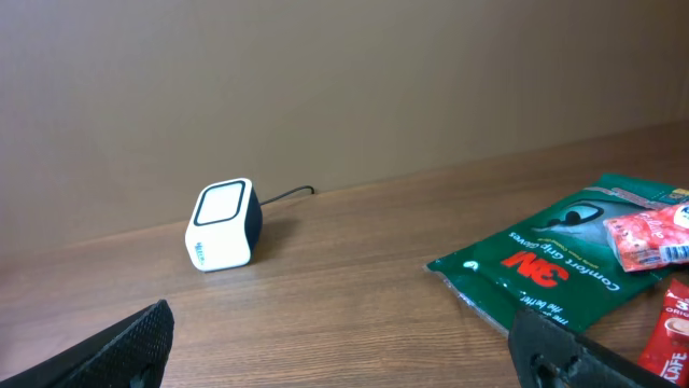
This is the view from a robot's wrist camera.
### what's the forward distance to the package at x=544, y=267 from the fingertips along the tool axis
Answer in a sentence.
The approach-axis offset between the TCP and the package at x=544, y=267 is 0.196 m.

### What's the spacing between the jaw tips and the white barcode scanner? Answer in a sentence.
From the end effector fingertips to the white barcode scanner it is 0.411 m.

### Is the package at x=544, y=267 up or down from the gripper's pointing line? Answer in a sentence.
For pointing at the package at x=544, y=267, the required vertical shift in gripper coordinates is down.

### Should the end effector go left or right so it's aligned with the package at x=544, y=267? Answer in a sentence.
Relative to the gripper, the package at x=544, y=267 is on the right.

